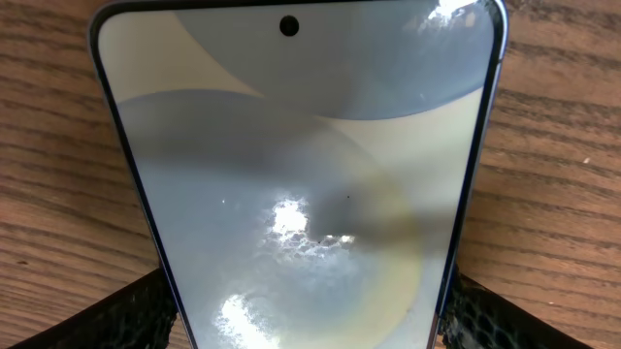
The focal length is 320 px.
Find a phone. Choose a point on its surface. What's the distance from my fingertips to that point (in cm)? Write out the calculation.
Where the fingertips would meet: pixel (308, 286), depth ≈ 9.5 cm
Phone: pixel (301, 107), depth ≈ 6.2 cm
Forward = object depth - fingertip depth = 6.2 - 9.5 = -3.3 cm
Right of the fingertips ≈ -0.1 cm
Down from the fingertips ≈ -4.7 cm
Straight-line distance = sqrt(forward^2 + right^2 + down^2) = sqrt((-3.3)^2 + (-0.1)^2 + (-4.7)^2) = 5.7 cm
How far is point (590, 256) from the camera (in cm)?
8.9
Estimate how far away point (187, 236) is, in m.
0.08
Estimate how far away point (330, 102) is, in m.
0.06
